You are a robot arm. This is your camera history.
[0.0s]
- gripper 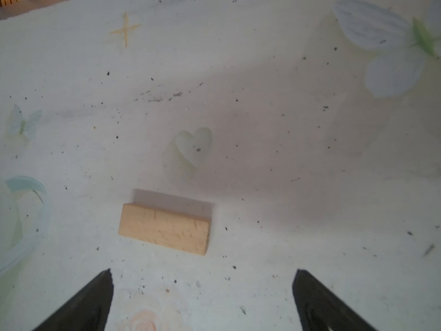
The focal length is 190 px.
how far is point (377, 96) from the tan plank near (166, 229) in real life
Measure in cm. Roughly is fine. 19 centimetres
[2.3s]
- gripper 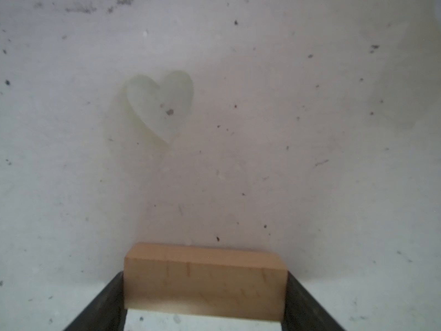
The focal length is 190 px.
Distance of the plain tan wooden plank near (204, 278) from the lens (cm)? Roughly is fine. 8 centimetres
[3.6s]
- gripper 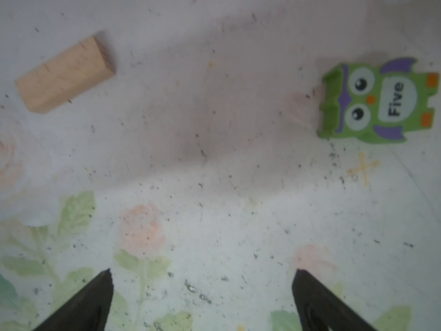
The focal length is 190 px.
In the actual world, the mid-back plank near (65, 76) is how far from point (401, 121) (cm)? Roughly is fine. 25 centimetres
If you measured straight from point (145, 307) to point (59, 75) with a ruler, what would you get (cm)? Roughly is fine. 20 centimetres
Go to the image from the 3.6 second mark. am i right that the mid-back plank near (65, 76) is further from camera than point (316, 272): no
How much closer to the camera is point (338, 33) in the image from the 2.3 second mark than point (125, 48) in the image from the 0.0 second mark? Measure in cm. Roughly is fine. 8 centimetres
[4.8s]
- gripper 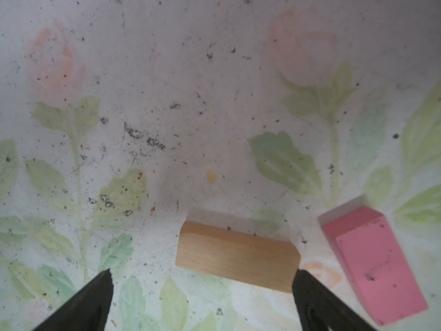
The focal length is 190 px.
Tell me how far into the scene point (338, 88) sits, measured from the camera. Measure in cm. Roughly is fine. 12 centimetres
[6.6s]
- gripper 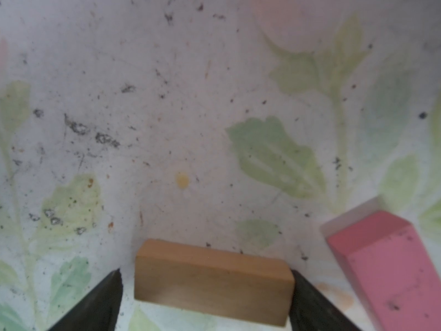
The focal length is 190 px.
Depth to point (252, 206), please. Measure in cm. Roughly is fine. 9 centimetres
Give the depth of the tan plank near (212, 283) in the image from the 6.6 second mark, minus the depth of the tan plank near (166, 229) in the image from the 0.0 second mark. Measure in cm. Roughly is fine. -6 centimetres
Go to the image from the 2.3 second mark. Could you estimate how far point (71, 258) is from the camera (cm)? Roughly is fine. 9 centimetres
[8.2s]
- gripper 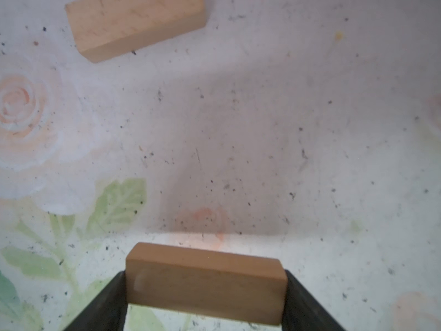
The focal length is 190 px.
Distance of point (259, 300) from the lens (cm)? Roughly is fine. 8 centimetres
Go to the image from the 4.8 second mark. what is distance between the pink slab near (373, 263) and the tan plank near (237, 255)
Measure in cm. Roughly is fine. 8 centimetres
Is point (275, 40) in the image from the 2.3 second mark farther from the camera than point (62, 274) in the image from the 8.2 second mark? no
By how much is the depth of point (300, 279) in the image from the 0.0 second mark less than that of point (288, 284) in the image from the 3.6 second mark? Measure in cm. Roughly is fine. 8 centimetres
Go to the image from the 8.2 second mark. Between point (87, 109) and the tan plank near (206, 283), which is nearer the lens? the tan plank near (206, 283)
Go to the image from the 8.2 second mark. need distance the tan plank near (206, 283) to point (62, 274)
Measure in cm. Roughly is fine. 12 centimetres
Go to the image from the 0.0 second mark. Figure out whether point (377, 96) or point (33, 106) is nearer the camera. point (377, 96)
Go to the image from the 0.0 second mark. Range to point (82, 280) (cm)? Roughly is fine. 16 centimetres
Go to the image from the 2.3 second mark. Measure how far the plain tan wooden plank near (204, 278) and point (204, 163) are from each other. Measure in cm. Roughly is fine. 5 centimetres
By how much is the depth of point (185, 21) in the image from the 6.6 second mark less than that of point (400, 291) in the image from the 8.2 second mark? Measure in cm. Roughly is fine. 5 centimetres
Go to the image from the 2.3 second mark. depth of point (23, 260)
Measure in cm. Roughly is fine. 9 centimetres
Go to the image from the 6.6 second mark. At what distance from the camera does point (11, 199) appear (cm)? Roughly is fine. 10 centimetres
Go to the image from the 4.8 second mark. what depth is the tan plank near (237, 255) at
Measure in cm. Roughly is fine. 11 centimetres
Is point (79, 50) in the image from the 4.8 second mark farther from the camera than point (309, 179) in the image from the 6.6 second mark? yes
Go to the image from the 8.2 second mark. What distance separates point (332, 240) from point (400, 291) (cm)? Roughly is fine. 6 centimetres
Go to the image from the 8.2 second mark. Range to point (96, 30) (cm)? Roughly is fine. 10 centimetres
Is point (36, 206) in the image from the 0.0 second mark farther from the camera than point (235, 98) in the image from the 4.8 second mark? yes
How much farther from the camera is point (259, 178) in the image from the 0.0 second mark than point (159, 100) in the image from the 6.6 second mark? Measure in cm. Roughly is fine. 7 centimetres
